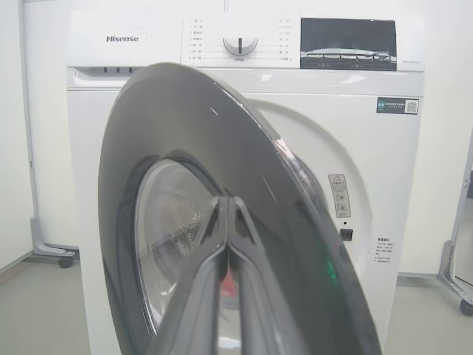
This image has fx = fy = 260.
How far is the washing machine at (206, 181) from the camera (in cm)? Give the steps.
True span ≈ 53.5 cm
Edge pixels: (74, 181), (412, 181)
Apparent span = 412 - 74 = 338 px
Distance from the camera = focal length · true span / apparent span = 260 · 53.5 / 338 = 41.2 cm
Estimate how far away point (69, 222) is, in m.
1.001
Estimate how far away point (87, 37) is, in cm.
40.2
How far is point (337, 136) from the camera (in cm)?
39.4
